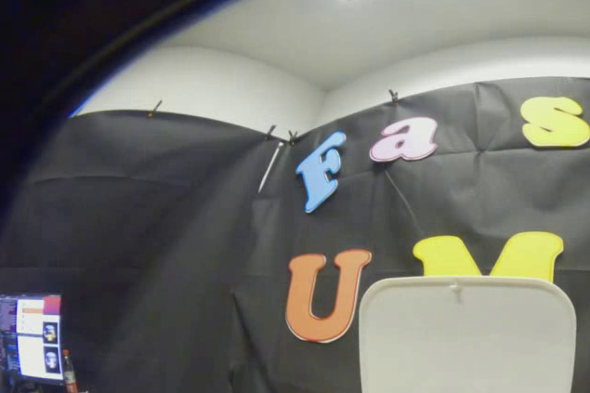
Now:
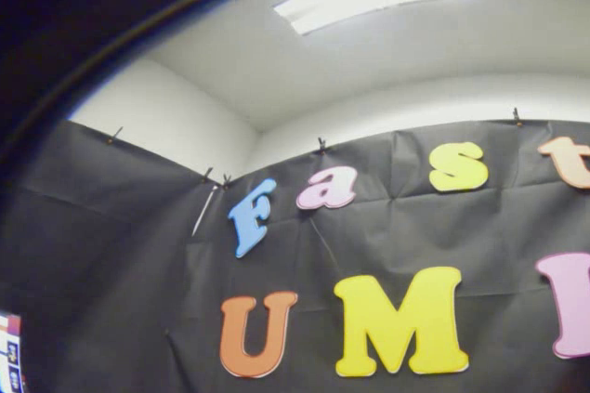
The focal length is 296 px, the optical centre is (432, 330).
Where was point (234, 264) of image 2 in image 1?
[304, 219]
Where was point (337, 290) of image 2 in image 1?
[417, 250]
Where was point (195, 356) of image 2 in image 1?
[260, 315]
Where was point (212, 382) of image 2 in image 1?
[276, 344]
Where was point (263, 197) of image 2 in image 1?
[332, 150]
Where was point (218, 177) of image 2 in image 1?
[283, 134]
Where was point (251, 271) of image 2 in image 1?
[321, 227]
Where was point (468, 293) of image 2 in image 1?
[570, 266]
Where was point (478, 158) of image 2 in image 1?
[578, 114]
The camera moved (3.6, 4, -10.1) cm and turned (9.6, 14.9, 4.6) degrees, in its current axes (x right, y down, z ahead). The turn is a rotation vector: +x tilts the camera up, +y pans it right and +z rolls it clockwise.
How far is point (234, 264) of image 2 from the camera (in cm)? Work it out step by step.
Same point in image 1: (304, 219)
Lens distortion: too large to triangulate
Depth ≈ 89.4 cm
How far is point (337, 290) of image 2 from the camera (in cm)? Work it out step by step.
Same point in image 1: (417, 250)
Lens distortion: too large to triangulate
Depth ≈ 81.4 cm
